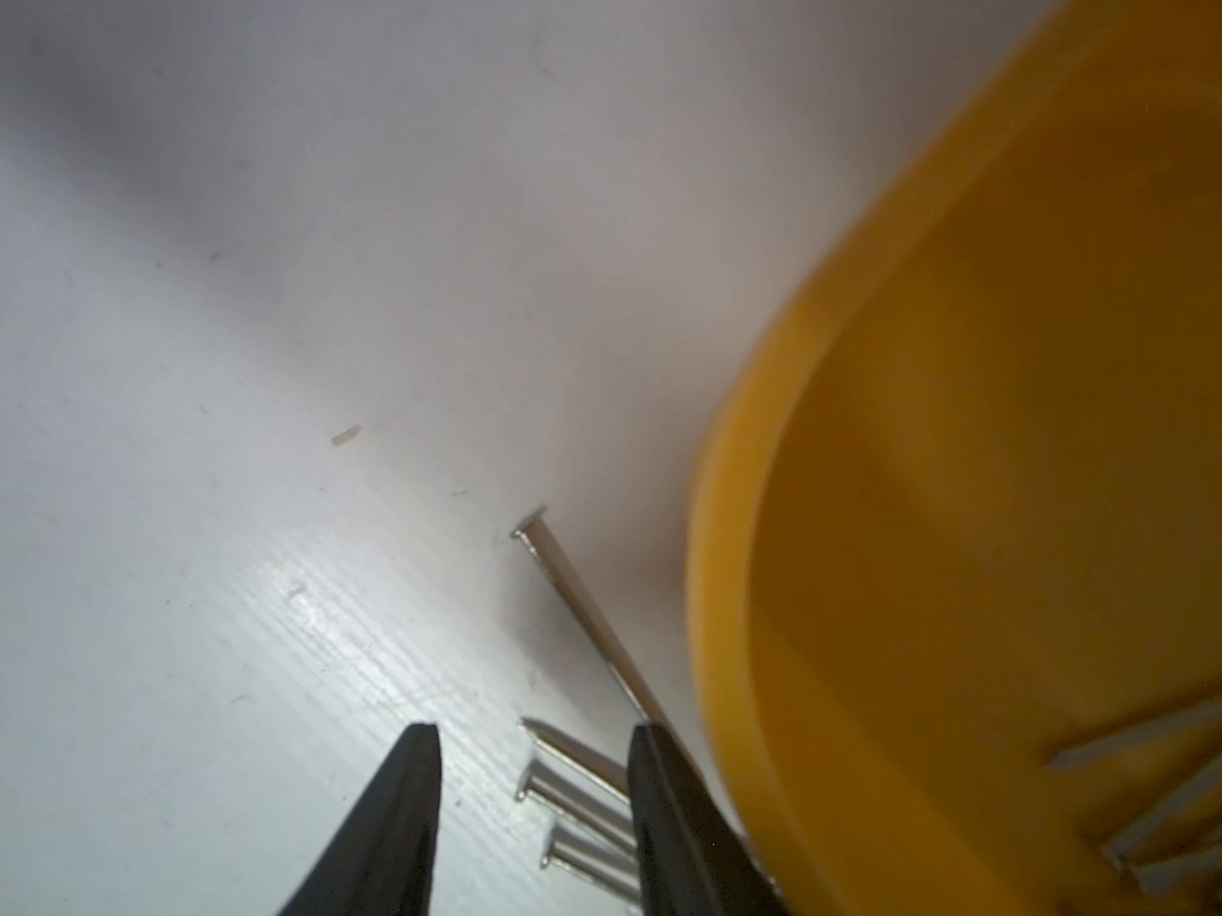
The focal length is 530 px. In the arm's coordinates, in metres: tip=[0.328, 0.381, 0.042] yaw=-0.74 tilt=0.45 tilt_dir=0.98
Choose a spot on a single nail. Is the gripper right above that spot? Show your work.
Single nail: pixel (581, 604)
Spot straight below the gripper: (545, 683)
Error right in the image ≈ 0.008 m
Error up in the image ≈ 0.018 m
Image right, in the arm's axes = (cos(yaw), sin(yaw)) = (cos(-0.74), sin(-0.74)) = (0.738, -0.674)
Image up, in the arm's axes = (-sin(yaw), cos(yaw)) = (0.674, 0.738)
Move = error right × image right + error up × image up = 0.008 × (0.738, -0.674) + 0.018 × (0.674, 0.738) = (0.018, 0.008) m
Goal = tip + move = (0.328, 0.381) + (0.018, 0.008) = (0.346, 0.389) m
Distance to move = √(0.018² + 0.008²) = 0.01970 m
Lined up (within 0.02 m)? 0.01970 < 0.02, so yes
